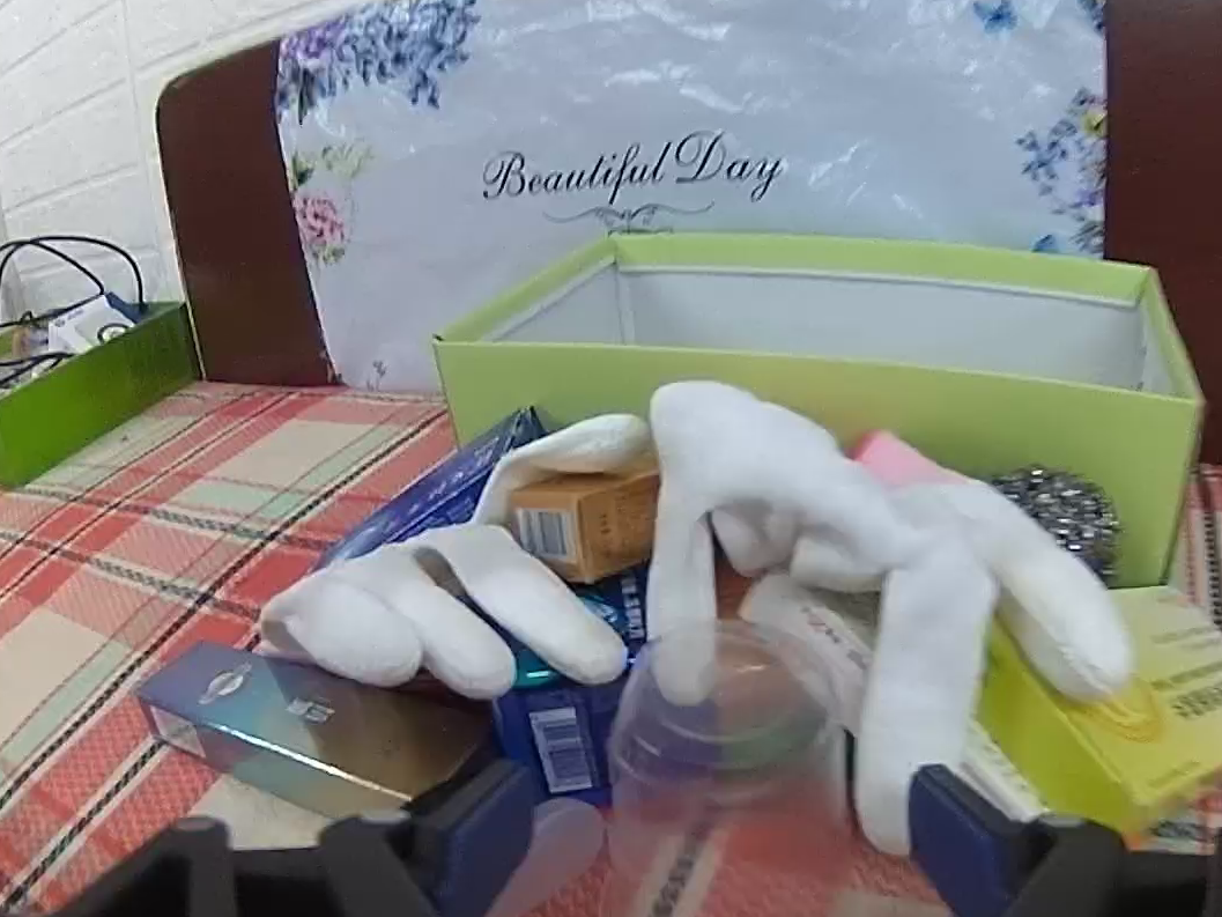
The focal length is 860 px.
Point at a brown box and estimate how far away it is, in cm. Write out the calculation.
Pixel: (583, 525)
Endpoints: (579, 475), (596, 579)
Apparent span = √((596 − 579)² + (579 − 475)²) = 105 px
Physical span ≈ 2.8 cm
Depth = focal length × physical span ÷ apparent span = 860 × 2.8 ÷ 105 = 22.9 cm
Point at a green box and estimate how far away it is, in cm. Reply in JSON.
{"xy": [1038, 394], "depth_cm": 24.5}
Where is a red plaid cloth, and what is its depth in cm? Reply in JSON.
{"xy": [63, 572], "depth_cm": 36.8}
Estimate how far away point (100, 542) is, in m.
0.393
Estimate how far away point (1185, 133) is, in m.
0.312
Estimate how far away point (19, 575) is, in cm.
37.2
